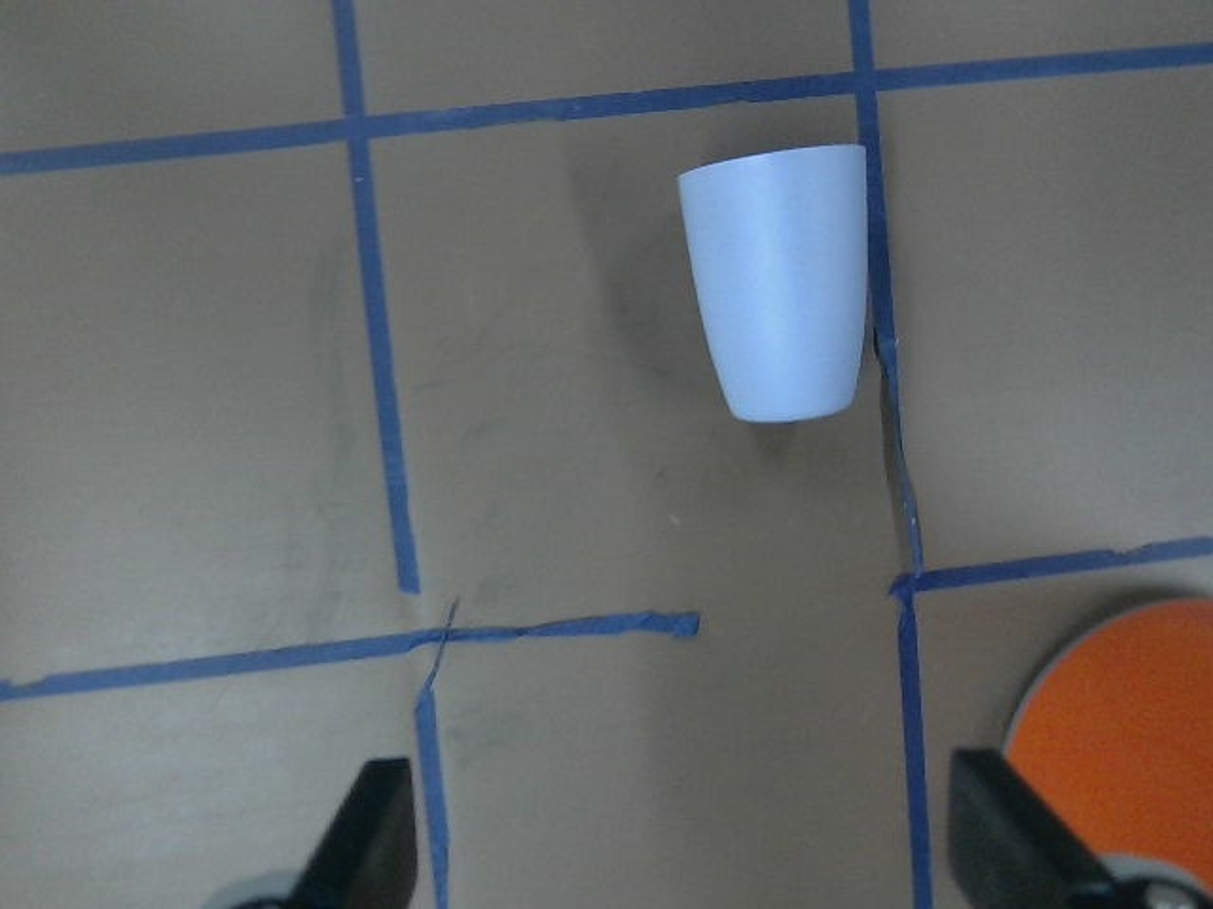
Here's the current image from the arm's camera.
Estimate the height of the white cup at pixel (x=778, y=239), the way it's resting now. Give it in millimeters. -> 74 millimeters
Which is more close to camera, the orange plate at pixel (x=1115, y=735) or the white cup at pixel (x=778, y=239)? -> the white cup
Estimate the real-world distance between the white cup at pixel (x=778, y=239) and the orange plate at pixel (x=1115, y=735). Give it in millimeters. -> 298 millimeters
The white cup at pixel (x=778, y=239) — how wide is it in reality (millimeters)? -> 69 millimeters
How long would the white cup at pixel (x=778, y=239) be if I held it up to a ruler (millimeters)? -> 106 millimeters
